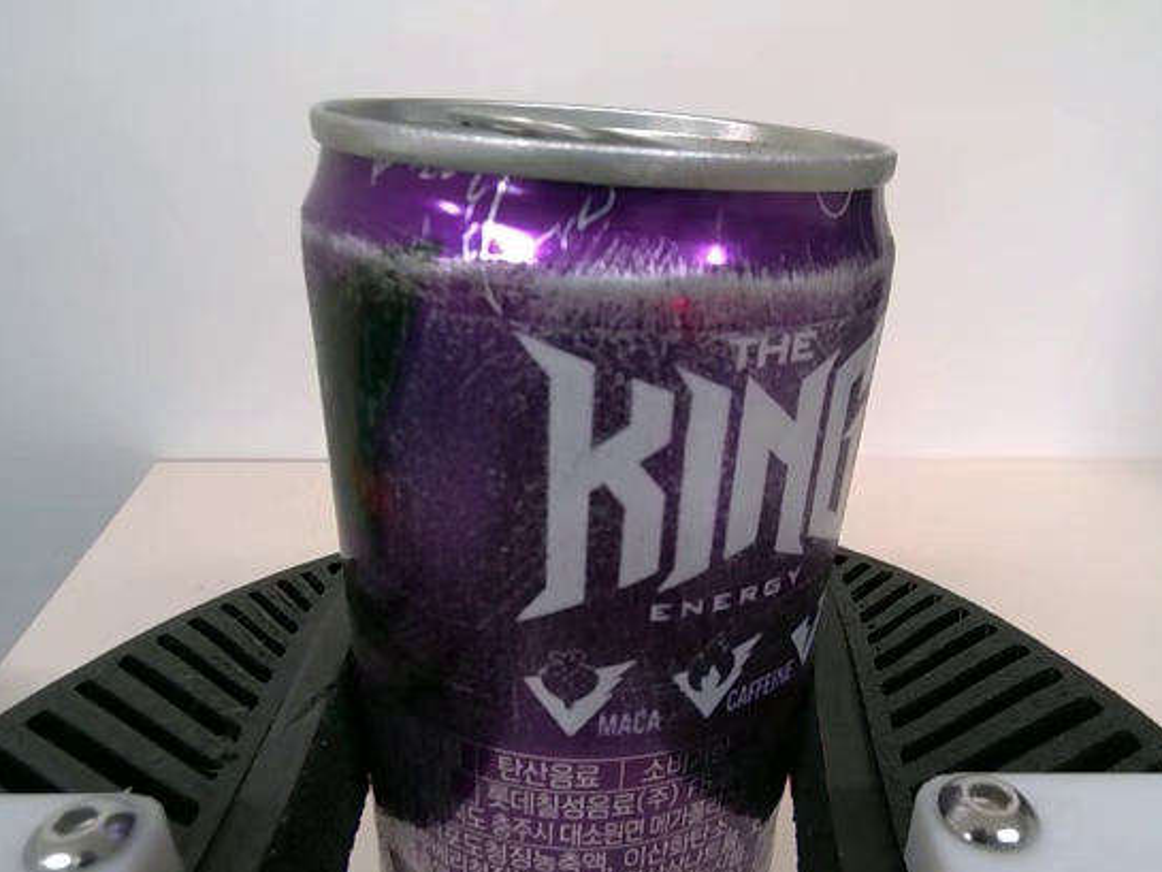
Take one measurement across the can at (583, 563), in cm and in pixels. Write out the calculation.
True span: about 5.1 cm
Edges: (345, 559), (829, 569)
Span in pixels = sqrt((829 - 345)^2 + (569 - 559)^2) = 484 px
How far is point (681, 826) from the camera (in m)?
0.090
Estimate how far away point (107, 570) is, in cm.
25.9
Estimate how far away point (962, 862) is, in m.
0.062
